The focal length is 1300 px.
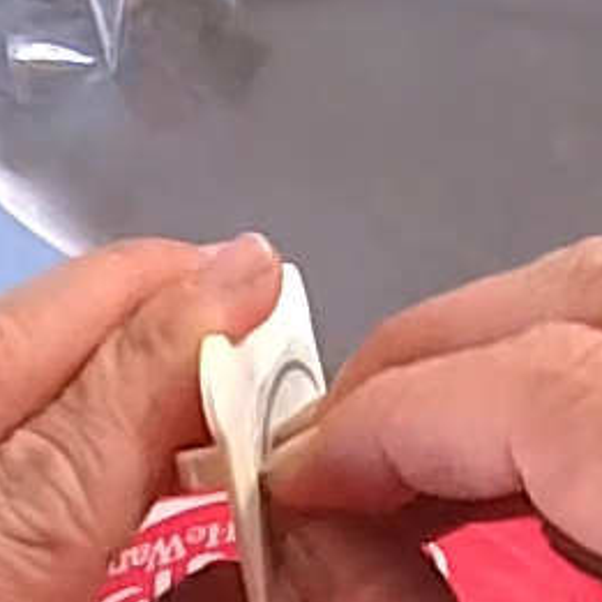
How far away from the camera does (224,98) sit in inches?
21.18

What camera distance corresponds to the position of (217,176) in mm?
539

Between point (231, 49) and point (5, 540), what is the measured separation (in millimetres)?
402

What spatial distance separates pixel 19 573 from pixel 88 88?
0.405 m

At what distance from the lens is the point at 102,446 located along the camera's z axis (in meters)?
0.163

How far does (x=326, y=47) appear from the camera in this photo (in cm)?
54.1

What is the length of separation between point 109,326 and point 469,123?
1.278ft

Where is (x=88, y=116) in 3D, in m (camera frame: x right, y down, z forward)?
(-0.088, -0.077, 0.540)

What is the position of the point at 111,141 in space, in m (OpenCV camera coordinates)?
(-0.078, -0.066, 0.539)

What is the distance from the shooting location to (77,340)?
0.173m

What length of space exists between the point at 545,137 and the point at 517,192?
2.6cm

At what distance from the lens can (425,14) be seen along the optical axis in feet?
1.776

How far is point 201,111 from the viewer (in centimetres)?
53.8

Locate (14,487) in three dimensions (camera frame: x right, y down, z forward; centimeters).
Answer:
(-3.4, 2.2, 16.2)

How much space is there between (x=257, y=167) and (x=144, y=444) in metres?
0.382

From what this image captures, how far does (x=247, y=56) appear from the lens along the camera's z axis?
537mm

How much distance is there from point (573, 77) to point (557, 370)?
412 mm

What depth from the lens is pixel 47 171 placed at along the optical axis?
54.3 cm

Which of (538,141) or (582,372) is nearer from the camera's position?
(582,372)
